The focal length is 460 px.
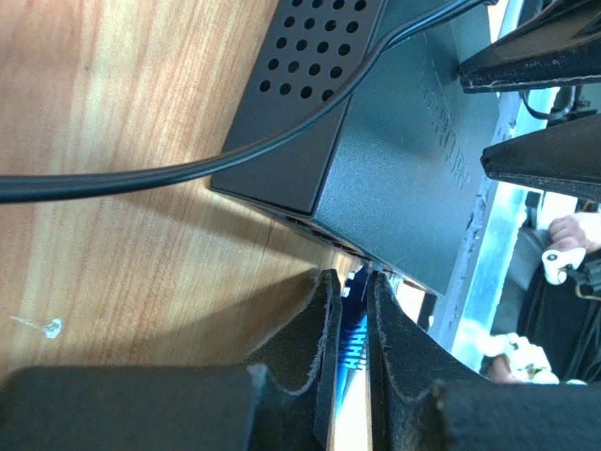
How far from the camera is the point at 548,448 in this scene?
0.091 ft

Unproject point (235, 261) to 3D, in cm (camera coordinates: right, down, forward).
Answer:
(-1.5, 0.9, 11.1)

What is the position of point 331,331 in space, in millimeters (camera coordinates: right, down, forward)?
(7, 22, 96)

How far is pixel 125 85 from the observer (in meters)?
0.07

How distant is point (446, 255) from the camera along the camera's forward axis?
0.19 m

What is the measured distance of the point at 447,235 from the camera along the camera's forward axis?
180 millimetres

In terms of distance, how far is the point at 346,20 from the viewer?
0.299ft

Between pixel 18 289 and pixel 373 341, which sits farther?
pixel 373 341

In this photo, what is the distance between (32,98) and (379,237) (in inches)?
3.10

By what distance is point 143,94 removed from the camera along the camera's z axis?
78 mm

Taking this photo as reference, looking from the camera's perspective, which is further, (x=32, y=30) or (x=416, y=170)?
(x=416, y=170)

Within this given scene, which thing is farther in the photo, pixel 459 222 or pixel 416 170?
pixel 459 222

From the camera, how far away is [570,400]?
29mm

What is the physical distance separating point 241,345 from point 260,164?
0.177 ft

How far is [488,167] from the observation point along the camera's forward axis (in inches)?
6.18

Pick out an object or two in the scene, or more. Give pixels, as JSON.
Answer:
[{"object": "blue plug", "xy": [356, 337]}]

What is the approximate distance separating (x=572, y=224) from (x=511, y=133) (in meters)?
0.58

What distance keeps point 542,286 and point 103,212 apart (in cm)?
98.0
